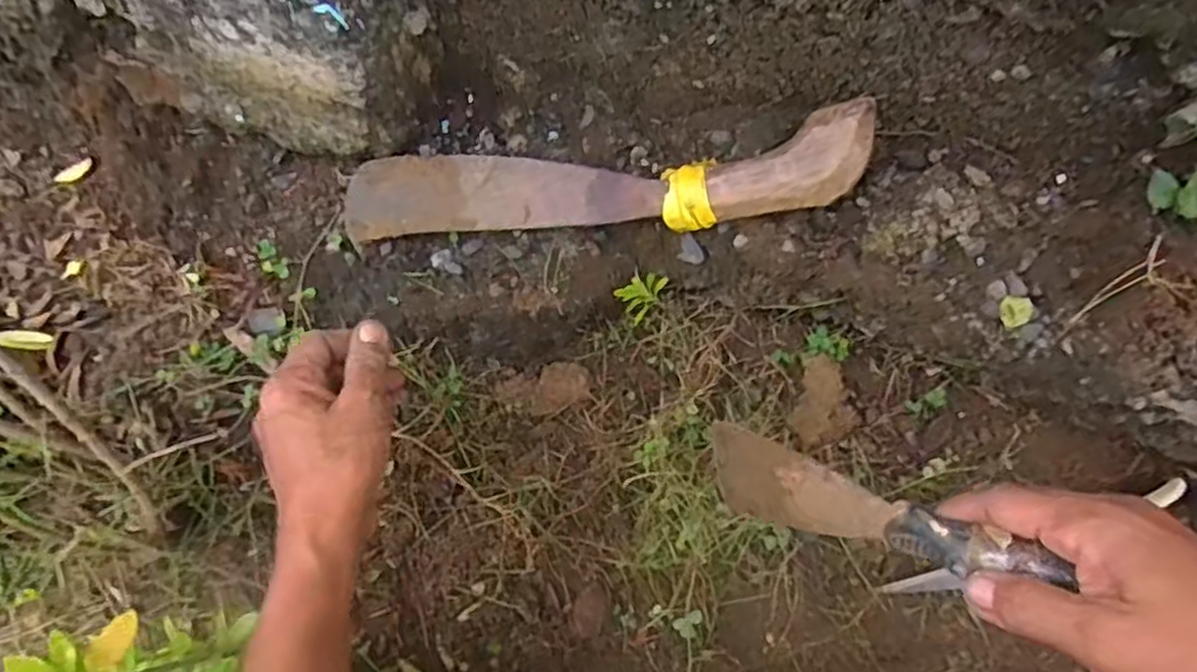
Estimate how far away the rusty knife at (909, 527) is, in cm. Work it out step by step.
Edge pixels: (713, 451), (1075, 592)
True size across the view ≈ 19.0 cm
Size in the image = sqrt((1075 - 713)^2 + (592 - 451)^2) = 388 px
Focal length ≈ 740 px
Depth = focal length * true size / size in the image = 740 * 19.0 / 388 = 36.2 cm
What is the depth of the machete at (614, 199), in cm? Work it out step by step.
Edge pixels: (342, 219), (871, 151)
True size across the view ≈ 31.6 cm
Size in the image = sqrt((871 - 342)^2 + (219 - 151)^2) = 533 px
Depth = focal length * true size / size in the image = 740 * 31.6 / 533 = 43.9 cm
